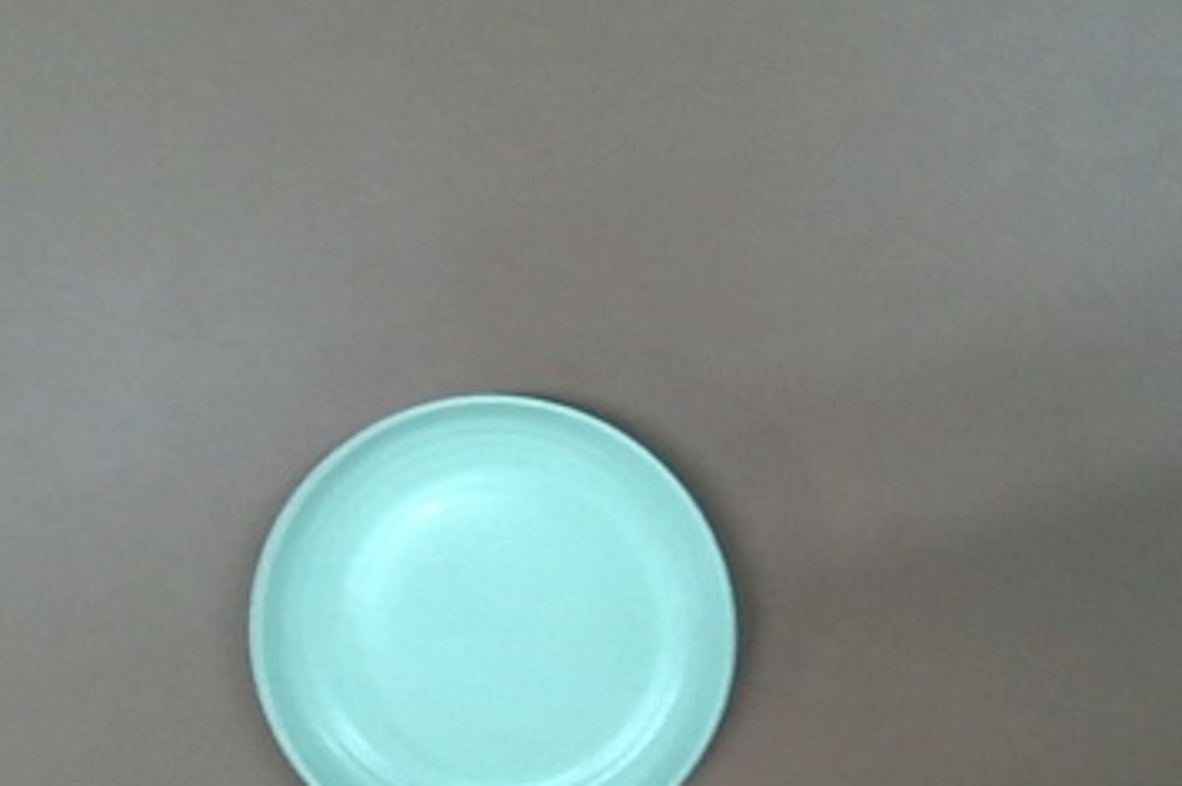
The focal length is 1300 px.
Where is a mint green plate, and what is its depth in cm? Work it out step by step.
Location: (494, 604)
Endpoints: (251, 632), (734, 632)
Apparent span = 734 - 251 = 483 px
Actual span ~ 20.1 cm
Distance from the camera = focal length * actual span / apparent span = 1300 * 20.1 / 483 = 54.1 cm
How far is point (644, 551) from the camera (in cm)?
54.9
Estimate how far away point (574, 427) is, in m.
0.528
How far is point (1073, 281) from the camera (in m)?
0.542
